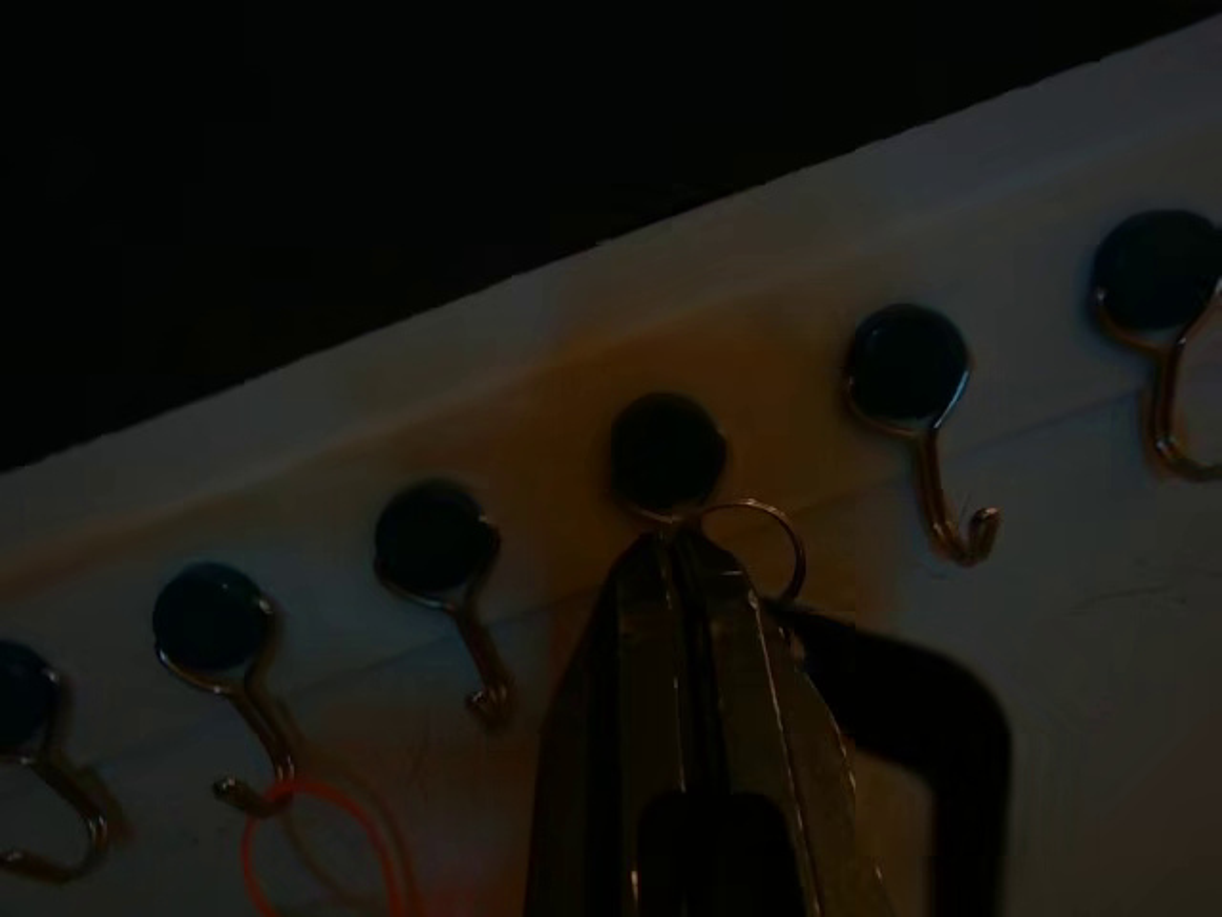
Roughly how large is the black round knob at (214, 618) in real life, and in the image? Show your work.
Physical size: about 2.0 cm
Opposite edges: (153, 618), (270, 618)
Apparent size = 270 - 153 = 117 px
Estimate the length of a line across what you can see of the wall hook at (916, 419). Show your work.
Physical size: about 4.1 cm
Opposite edges: (894, 307), (943, 554)
Apparent size = sqrt((943 - 894)^2 + (554 - 307)^2) = 252 px
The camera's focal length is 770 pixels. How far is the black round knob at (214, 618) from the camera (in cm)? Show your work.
Distance from the camera = focal length * physical size / apparent size = 770 * 2.0 / 117 = 13.2 cm
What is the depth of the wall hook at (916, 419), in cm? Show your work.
Distance from the camera = focal length * physical size / apparent size = 770 * 4.1 / 252 = 12.5 cm
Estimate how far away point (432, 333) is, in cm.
12.4
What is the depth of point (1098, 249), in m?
0.12
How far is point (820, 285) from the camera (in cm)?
12.1
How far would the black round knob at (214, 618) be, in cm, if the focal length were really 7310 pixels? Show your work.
Distance from the camera = focal length * physical size / apparent size = 7310 * 2.0 / 117 = 125.0 cm
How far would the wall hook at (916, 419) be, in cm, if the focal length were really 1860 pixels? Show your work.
Distance from the camera = focal length * physical size / apparent size = 1860 * 4.1 / 252 = 30.3 cm
